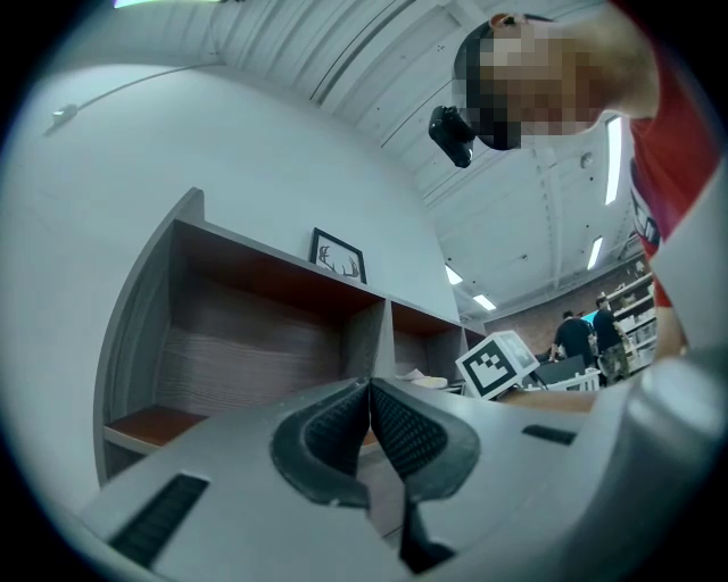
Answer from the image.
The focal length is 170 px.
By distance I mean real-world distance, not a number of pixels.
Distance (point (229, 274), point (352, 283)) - 0.178 m
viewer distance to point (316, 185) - 0.495 m
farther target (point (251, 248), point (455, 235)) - point (455, 235)
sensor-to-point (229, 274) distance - 0.206 m
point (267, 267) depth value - 0.198 m
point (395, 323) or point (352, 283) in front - point (352, 283)
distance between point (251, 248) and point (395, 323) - 0.327 m
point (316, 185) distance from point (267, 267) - 0.433 m
